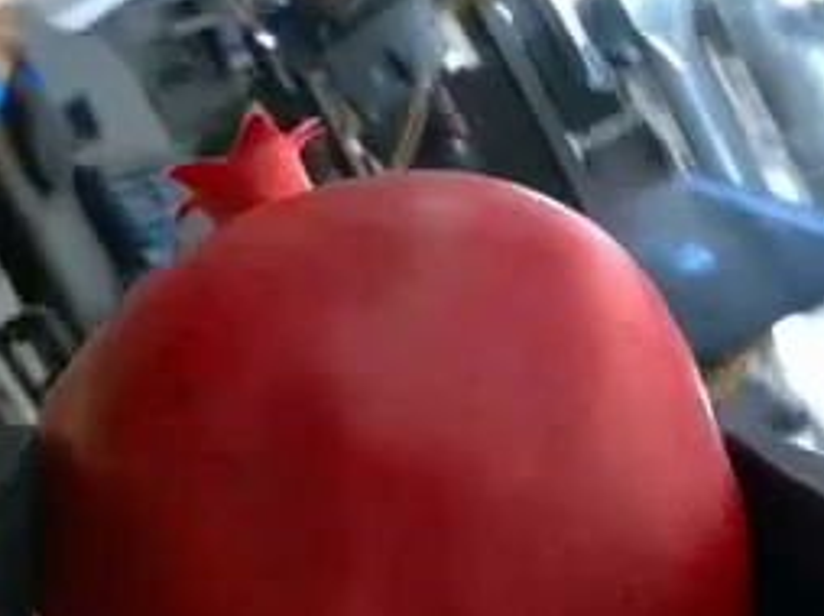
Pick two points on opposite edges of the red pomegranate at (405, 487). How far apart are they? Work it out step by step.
Real size ≈ 6.2 cm
Opposite edges: (50, 487), (738, 487)
Size in pixels = 738 − 50 = 688 px
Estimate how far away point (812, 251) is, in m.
0.865
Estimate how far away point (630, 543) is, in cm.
8.5
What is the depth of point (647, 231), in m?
1.158
